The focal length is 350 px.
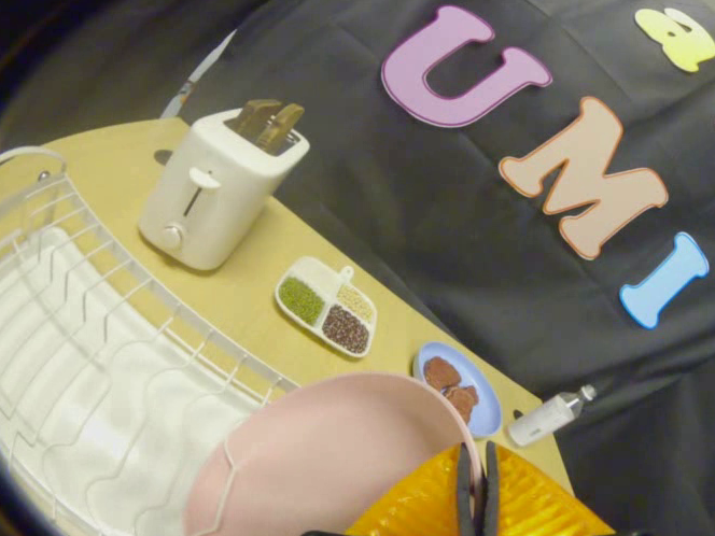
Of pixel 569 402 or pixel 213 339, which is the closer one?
pixel 213 339

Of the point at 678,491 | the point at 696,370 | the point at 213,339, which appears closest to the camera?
the point at 213,339

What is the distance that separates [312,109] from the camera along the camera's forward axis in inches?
28.82

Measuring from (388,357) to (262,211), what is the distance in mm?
406

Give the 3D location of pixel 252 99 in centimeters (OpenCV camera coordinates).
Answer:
(-29.8, -46.6, 75.0)

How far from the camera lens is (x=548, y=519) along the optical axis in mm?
59

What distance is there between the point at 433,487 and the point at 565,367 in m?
0.887

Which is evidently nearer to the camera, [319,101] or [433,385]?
[433,385]

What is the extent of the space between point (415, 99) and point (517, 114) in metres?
0.220

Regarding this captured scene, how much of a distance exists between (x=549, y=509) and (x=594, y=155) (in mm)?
810

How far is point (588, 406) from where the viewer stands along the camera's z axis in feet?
2.655

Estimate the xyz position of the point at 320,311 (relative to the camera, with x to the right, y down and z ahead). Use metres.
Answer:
(-0.058, 0.073, 0.533)

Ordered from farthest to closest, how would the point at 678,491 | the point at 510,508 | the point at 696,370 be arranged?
the point at 696,370 → the point at 678,491 → the point at 510,508

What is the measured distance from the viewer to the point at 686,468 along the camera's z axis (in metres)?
0.496

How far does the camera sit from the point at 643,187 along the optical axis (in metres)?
0.606

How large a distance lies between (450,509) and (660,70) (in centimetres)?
100.7

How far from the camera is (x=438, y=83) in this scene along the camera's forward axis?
2.140ft

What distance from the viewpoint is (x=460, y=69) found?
63.0 centimetres

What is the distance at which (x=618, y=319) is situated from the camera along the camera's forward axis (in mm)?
725

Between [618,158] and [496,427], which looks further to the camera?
[618,158]

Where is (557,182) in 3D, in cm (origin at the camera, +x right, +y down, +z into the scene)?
(41.5, -23.0, 66.3)

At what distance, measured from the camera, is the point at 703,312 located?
2.083 ft

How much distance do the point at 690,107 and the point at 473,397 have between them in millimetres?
963
